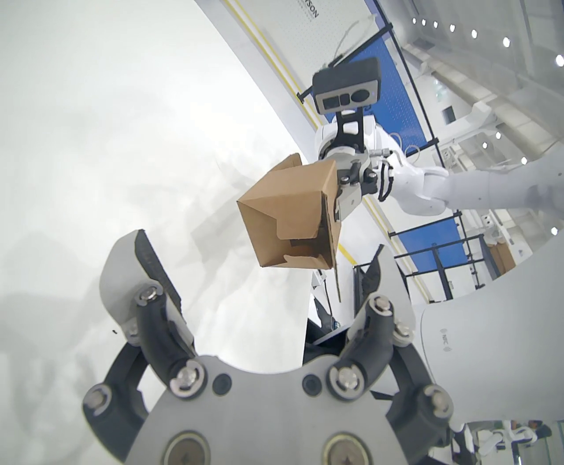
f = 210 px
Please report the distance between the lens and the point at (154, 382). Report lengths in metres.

approx. 0.185 metres

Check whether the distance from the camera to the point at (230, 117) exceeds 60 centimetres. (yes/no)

no

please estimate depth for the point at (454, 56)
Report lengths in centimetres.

approx. 417.2 centimetres

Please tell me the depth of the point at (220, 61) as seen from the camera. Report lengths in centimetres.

approx. 44.3 centimetres

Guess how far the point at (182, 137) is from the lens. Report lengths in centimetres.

approx. 30.3 centimetres

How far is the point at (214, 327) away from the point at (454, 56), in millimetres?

approx. 7046 millimetres

